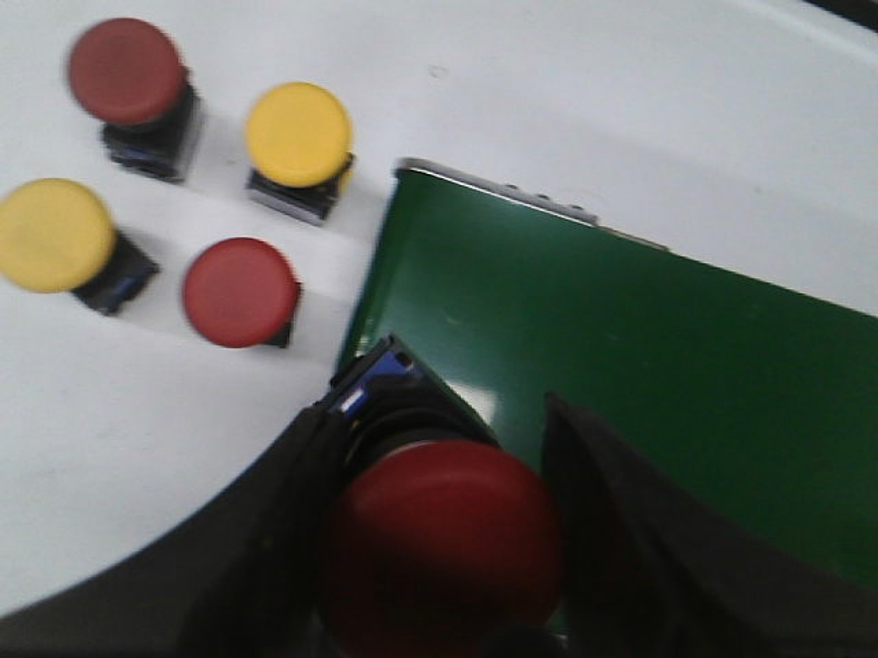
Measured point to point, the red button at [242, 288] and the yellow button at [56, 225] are 6.2 cm apart.
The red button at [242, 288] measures 3.7 cm across.
